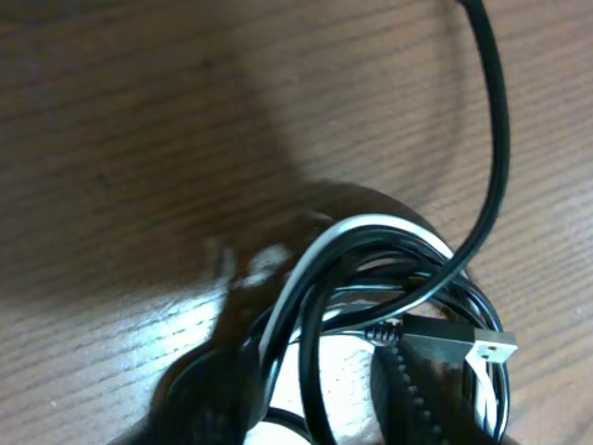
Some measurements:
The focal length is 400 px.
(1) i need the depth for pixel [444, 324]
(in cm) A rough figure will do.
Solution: ~11 cm
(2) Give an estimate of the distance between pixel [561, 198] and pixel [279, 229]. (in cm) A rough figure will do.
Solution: ~11 cm
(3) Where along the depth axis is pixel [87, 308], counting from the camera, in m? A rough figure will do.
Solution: ~0.11 m
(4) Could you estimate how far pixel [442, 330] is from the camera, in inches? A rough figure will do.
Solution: ~4 in
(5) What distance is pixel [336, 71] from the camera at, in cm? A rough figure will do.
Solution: ~11 cm
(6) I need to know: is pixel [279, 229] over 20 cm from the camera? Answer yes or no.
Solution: no
